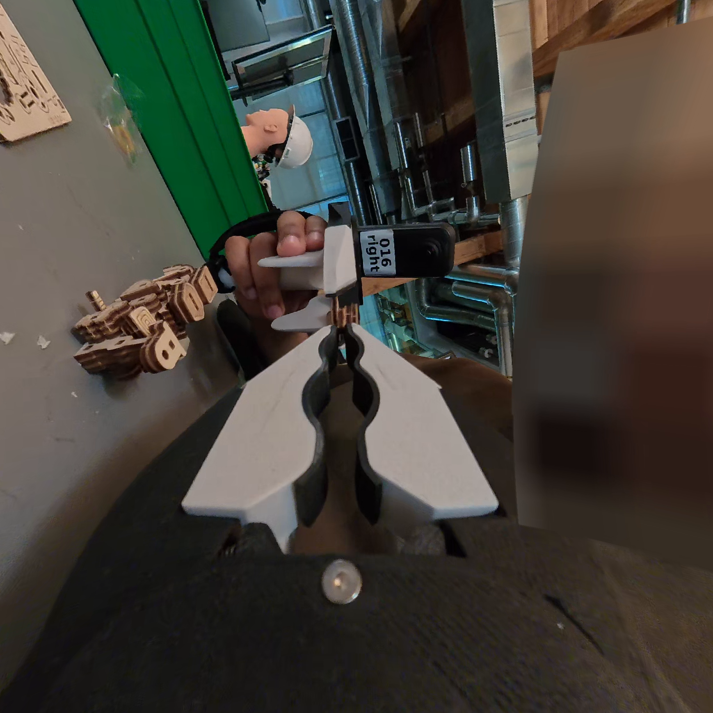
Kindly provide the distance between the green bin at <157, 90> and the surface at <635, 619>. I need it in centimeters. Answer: 56.3
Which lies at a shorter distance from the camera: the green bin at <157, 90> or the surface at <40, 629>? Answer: surface at <40, 629>
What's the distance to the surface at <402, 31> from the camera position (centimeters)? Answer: 388.1
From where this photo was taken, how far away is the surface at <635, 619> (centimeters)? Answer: 19.0
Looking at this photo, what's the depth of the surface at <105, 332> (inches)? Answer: 5.1
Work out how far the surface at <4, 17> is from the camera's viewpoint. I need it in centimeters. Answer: 15.7
